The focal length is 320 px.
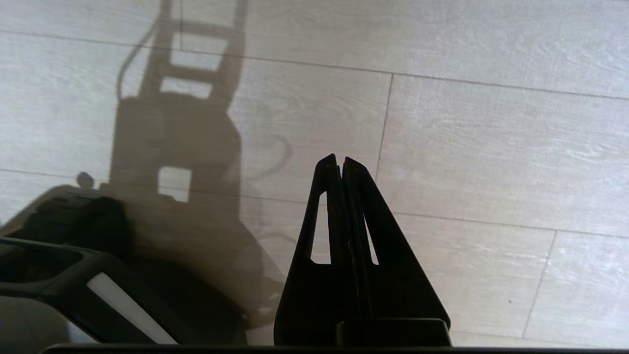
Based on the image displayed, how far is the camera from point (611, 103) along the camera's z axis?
1.354 ft

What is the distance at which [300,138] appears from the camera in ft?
1.453

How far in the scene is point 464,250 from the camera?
47.3cm

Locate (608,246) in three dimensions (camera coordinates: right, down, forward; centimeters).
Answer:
(43.3, 10.2, 46.2)

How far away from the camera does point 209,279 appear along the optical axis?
50.5cm

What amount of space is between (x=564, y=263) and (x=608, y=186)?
127 mm

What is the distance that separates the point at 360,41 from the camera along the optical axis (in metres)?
0.409

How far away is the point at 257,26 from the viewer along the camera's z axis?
1.344ft

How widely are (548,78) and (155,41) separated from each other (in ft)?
1.706

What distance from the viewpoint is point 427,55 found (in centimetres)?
40.9

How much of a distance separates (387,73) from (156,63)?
31.2 centimetres

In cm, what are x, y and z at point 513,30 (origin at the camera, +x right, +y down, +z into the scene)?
(25.2, -18.6, 39.6)

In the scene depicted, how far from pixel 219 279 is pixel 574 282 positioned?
548 millimetres

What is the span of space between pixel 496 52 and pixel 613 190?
261 millimetres

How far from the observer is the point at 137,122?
44.8cm

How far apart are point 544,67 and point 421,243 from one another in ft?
0.938

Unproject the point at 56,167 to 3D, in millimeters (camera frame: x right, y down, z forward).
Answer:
(-387, -15, 470)

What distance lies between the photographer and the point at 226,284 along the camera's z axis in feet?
1.658
